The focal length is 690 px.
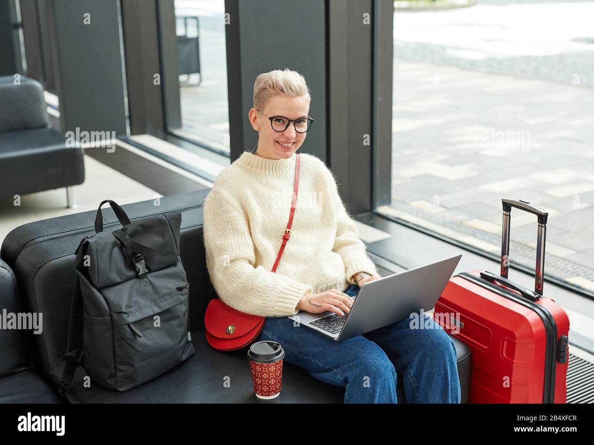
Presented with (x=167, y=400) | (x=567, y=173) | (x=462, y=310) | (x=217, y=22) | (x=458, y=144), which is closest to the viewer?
(x=167, y=400)

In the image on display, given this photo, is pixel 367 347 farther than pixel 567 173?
No

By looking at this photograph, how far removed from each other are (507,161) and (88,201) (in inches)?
116

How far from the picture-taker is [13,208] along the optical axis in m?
4.79

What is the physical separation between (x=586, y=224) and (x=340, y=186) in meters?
1.51

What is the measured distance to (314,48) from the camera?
3949 millimetres

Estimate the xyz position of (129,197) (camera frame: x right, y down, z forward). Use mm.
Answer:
(-1220, -182, 5008)

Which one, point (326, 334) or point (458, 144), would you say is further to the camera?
point (458, 144)

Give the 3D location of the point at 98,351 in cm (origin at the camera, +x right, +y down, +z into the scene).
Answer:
(-55, 36, 191)

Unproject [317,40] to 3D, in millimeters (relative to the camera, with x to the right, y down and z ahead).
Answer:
(115, -1045, 3943)

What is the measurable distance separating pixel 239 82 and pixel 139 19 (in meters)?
3.34

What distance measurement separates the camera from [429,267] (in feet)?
6.61

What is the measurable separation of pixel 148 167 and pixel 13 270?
3.82 metres

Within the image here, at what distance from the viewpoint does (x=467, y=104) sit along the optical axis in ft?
12.5

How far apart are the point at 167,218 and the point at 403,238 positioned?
2.28 meters

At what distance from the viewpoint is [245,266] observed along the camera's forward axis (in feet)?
6.91

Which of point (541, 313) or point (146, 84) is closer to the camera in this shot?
point (541, 313)

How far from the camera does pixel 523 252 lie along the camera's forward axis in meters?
3.59

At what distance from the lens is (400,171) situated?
14.4 feet

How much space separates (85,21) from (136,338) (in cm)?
530

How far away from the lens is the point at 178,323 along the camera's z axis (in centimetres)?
204

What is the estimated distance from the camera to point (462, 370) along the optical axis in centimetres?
221

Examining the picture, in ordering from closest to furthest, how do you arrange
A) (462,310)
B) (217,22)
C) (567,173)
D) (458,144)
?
(462,310) < (567,173) < (458,144) < (217,22)
